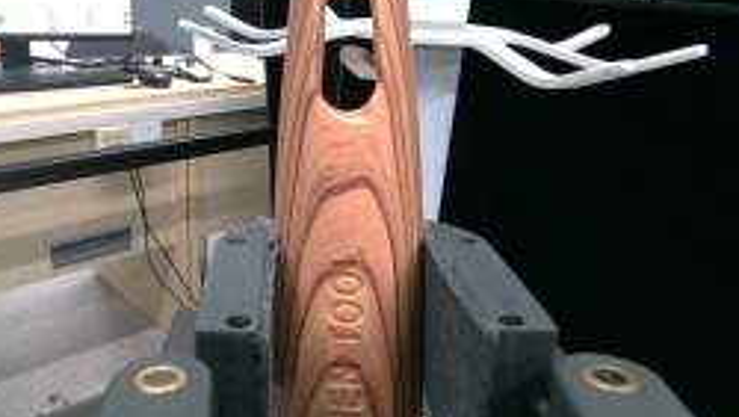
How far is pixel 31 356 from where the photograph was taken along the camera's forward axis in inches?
69.97

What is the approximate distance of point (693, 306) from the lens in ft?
3.753

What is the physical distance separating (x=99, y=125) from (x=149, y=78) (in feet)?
1.045

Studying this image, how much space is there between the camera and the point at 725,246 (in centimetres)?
109.6

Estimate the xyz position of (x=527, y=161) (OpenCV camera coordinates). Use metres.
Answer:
(0.293, -0.088, 1.276)

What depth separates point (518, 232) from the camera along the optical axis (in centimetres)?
131.7

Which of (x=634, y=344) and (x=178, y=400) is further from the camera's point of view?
(x=634, y=344)

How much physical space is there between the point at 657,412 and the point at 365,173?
0.160 feet

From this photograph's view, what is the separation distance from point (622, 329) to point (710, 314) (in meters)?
0.147

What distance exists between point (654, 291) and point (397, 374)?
118.8cm

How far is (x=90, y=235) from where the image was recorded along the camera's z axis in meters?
1.593

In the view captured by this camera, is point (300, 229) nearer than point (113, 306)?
Yes

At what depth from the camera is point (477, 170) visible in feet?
4.418

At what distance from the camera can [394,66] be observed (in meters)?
0.099

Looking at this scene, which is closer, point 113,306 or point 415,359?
point 415,359

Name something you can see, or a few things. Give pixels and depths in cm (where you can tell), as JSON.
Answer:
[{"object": "handle", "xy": [350, 297], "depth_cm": 9.5}, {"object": "keyboard", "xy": [36, 75], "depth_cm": 165.3}, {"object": "white hooks", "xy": [539, 48]}]

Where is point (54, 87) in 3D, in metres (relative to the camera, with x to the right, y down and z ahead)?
(-0.827, -0.321, 1.604)

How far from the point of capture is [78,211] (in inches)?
61.07
